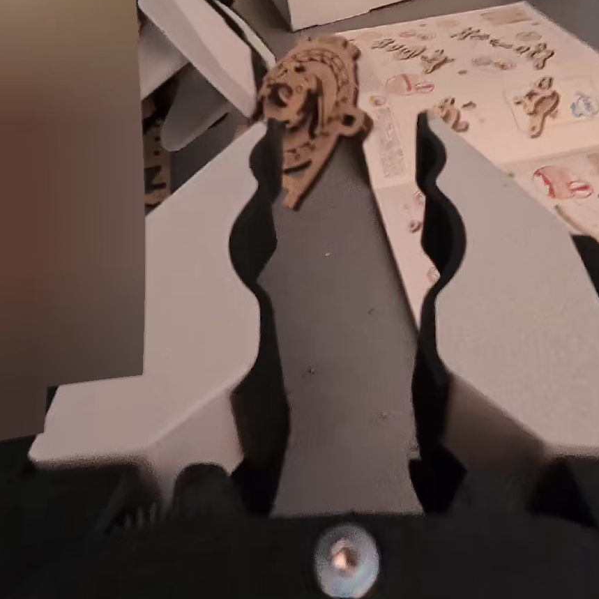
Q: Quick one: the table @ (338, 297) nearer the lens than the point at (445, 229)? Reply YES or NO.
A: NO
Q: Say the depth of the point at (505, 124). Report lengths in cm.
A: Approximately 26.0 cm
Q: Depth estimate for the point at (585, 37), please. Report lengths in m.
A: Approximately 0.308 m
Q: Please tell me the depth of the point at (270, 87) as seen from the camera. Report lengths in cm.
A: Approximately 16.5 cm
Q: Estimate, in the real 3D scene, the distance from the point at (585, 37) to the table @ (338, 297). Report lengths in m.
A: Approximately 0.238 m
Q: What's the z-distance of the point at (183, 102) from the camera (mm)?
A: Approximately 234 mm
